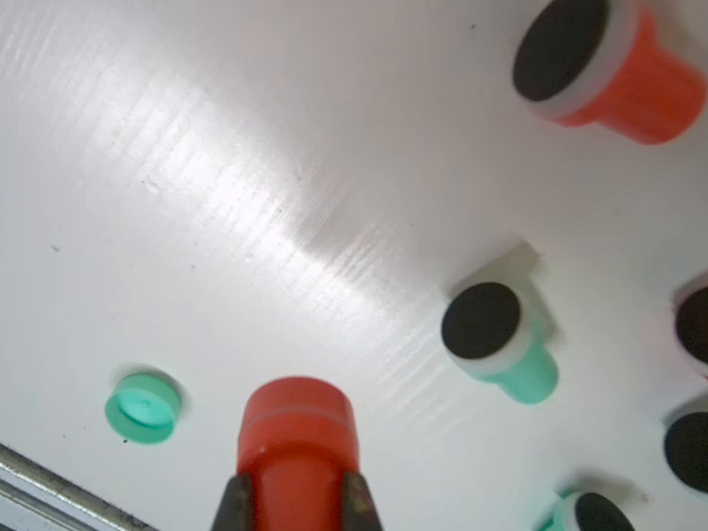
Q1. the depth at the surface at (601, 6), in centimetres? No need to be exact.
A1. Around 10 cm.

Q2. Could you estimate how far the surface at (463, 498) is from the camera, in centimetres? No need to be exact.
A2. Around 20 cm.

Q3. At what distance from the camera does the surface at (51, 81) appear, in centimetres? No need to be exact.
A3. Around 11 cm.

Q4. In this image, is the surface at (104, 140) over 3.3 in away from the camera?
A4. Yes.

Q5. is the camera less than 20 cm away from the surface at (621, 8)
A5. Yes.

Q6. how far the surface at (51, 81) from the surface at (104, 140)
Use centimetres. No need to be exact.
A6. Around 2 cm.

